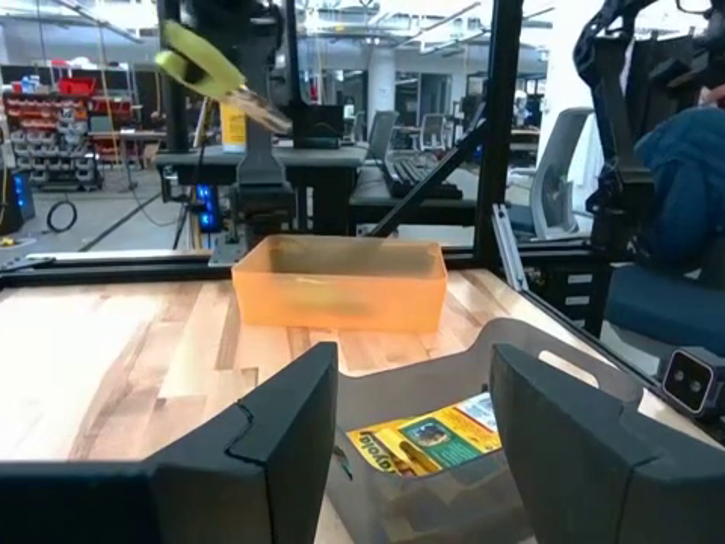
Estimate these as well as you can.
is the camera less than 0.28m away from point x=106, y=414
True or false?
false
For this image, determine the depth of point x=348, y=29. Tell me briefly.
Looks like 3.88m.
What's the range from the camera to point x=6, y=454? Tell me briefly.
Somewhere near 0.37m.
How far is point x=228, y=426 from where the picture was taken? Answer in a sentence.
The camera is 0.07m from point x=228, y=426.
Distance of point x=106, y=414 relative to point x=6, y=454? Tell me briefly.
Just about 0.07m.
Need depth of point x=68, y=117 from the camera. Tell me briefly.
4.10m from the camera.
